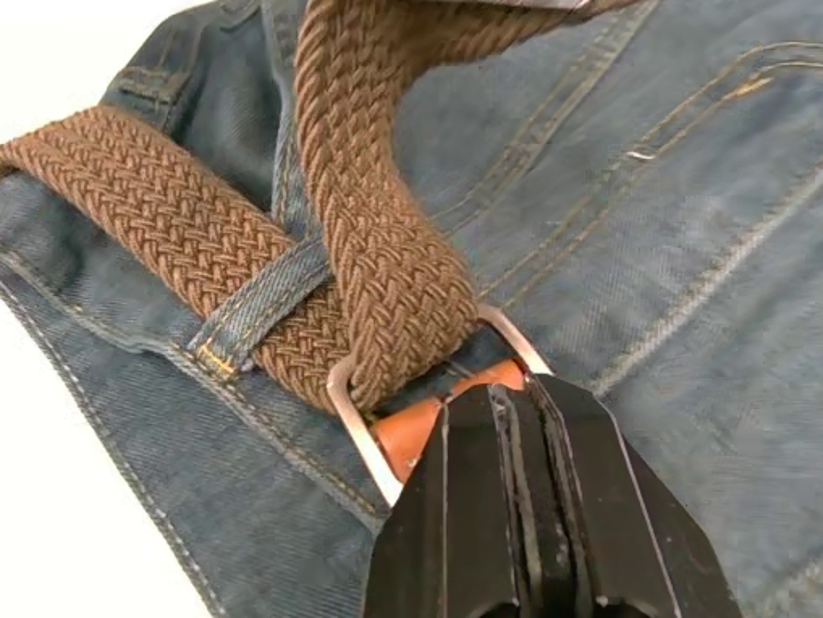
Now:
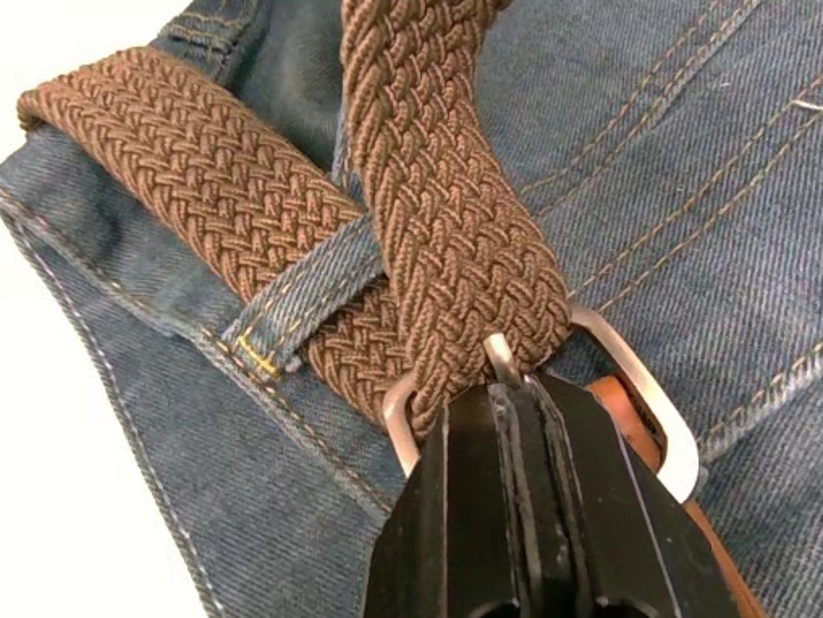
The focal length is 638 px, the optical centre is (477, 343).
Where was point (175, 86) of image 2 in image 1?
[142, 146]
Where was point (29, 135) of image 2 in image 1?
[0, 180]
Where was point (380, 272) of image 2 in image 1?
[317, 285]
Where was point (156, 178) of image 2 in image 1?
[130, 223]
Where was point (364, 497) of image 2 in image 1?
[311, 470]
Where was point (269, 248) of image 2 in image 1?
[227, 278]
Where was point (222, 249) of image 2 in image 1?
[188, 280]
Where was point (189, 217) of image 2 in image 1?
[160, 255]
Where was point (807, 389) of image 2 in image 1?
[640, 365]
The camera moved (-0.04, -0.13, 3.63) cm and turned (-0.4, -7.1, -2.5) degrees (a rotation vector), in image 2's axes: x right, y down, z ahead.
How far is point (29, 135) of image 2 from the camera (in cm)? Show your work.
Same point in image 1: (0, 180)
Lens distortion: small
With the camera's turn undone = (0, 180) rotated by (0.4, 7.1, 2.5) degrees = (119, 171)
Shift in x = 119 − 29 = 90 px
Pixels from centre = 119 − 477 = -358 px
Depth = (focal length × move right − pixels from centre × move ahead) / shift = (638 × (-0.04) − (-358) × 3.63) / 90 = (-25.52 − (-1299.54)) / 90 = 1274.02 / 90 = 14.2 cm
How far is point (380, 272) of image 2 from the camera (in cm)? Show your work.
Same point in image 1: (317, 285)
Lens distortion: small
With the camera's turn undone = (317, 285) rotated by (0.4, 7.1, 2.5) degrees = (401, 277)
Shift in x = 401 − 380 = 21 px
Pixels from centre = 401 − 477 = -76 px
Depth = (focal length × move right − pixels from centre × move ahead) / shift = (638 × (-0.04) − (-76) × 3.63) / 21 = (-25.52 − (-275.88)) / 21 = 250.36 / 21 = 11.9 cm
